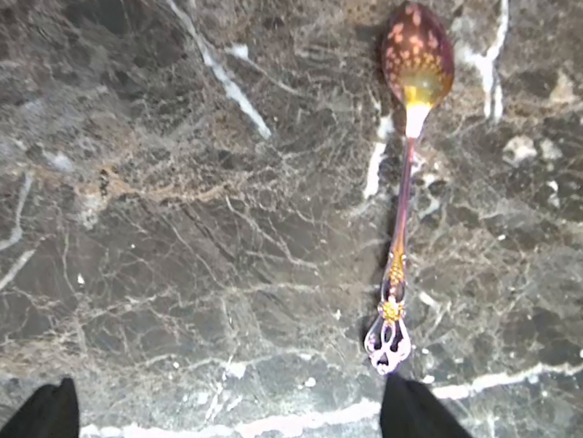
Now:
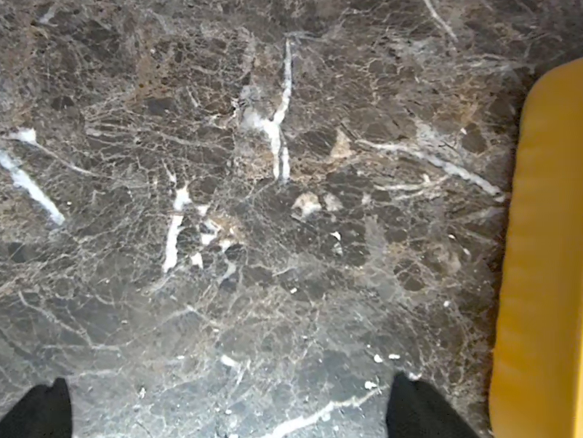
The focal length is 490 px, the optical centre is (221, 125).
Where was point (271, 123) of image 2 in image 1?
[484, 59]
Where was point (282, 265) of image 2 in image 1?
[490, 209]
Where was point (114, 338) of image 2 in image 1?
[312, 256]
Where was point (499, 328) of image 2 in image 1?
out of view
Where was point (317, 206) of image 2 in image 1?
[532, 151]
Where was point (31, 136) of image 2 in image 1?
[244, 52]
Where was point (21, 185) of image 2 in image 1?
[232, 97]
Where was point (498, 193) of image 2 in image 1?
out of view
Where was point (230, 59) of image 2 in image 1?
out of view
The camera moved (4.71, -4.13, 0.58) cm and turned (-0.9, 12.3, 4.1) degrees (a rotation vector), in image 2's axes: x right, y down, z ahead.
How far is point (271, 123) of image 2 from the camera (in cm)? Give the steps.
Same point in image 1: (484, 59)
Lens distortion: small
Without the rotation = (484, 59) rotated by (0.9, -12.3, -4.1) degrees = (356, 43)
Shift in x = 356 - 271 = 85 px
Pixels from centre = 356 - 221 = 135 px
Depth = (focal length * move right - pixels from centre * move ahead) / shift = (490 * 4.71 - 135 * 0.58) / 85 = (2307.9 - 78.3) / 85 = 2229.6 / 85 = 26.2 cm
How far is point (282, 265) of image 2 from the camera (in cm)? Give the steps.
Same point in image 1: (490, 209)
Lens distortion: small, but non-square pixels can throw off triangulation
Estimated depth: about 25.3 cm
